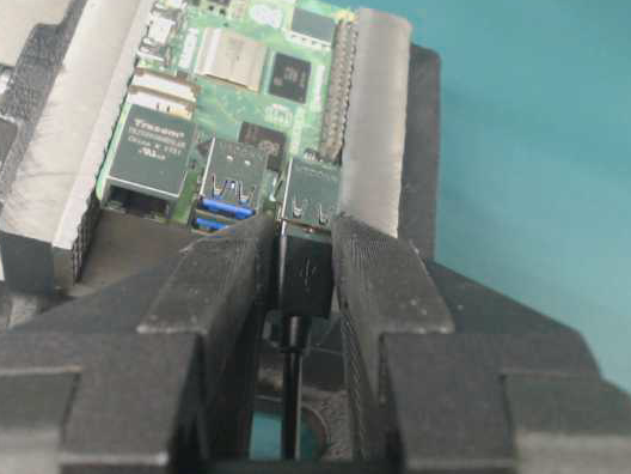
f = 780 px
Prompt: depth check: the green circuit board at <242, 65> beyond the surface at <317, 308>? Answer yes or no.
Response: Yes

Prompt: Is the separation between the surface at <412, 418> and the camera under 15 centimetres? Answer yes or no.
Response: Yes

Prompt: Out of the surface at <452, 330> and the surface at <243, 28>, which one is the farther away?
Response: The surface at <243, 28>

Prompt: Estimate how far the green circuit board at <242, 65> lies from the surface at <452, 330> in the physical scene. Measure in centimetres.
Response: 13.0 centimetres

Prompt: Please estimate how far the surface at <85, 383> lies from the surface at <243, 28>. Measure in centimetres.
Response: 15.1 centimetres

